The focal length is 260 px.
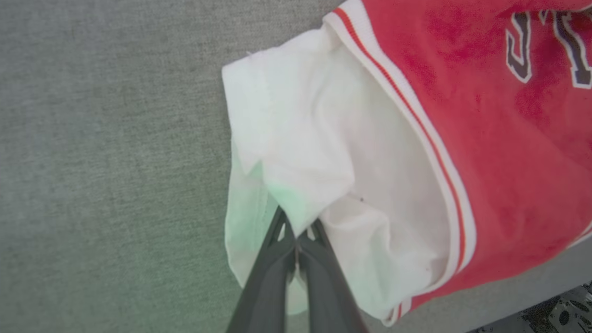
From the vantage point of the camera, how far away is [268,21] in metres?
0.117

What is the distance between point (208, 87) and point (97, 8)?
0.177ft

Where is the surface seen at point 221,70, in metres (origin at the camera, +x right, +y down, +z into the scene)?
(-0.032, -0.042, 0.111)

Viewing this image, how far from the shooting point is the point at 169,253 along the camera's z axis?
4.48 inches

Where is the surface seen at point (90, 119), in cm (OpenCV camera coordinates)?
(-8.4, -1.9, 10.3)

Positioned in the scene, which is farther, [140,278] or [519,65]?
[519,65]

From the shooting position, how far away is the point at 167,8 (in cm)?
10.6

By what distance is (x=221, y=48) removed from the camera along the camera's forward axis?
11.2 centimetres

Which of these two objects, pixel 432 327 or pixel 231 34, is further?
pixel 432 327

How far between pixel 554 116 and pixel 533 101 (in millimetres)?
16

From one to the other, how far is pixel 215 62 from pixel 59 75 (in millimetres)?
62

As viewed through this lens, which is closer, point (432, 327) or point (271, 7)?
point (271, 7)

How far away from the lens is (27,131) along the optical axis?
9.8 cm

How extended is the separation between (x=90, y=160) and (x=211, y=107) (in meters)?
0.053

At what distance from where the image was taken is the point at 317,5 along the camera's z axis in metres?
0.122

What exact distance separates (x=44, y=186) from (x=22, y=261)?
0.034m

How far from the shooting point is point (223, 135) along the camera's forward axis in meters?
0.115

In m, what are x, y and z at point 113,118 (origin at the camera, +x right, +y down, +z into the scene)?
(-0.075, -0.020, 0.105)

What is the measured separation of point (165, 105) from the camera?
10.9 cm

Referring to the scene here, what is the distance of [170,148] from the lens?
110 millimetres

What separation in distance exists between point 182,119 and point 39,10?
0.071 metres
